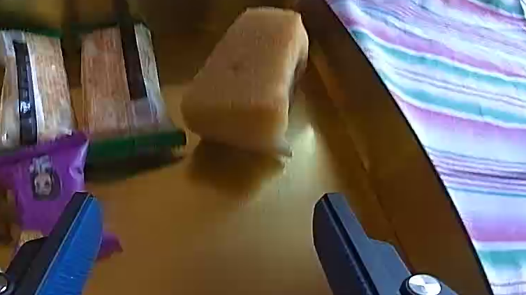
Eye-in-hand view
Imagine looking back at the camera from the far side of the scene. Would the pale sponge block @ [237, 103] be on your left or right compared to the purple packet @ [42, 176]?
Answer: Left
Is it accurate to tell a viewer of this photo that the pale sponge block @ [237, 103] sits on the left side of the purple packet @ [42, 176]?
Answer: No
